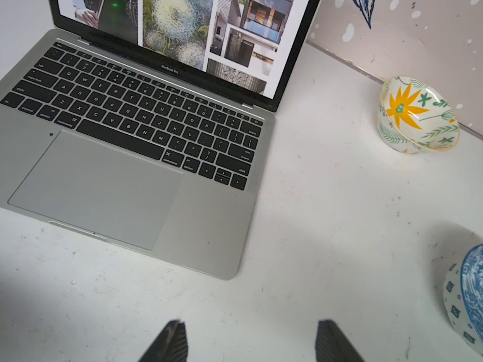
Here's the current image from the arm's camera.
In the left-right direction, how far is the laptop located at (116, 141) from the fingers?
Left by 155 mm
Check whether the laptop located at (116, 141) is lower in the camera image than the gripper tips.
No
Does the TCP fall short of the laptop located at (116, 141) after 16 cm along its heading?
Yes
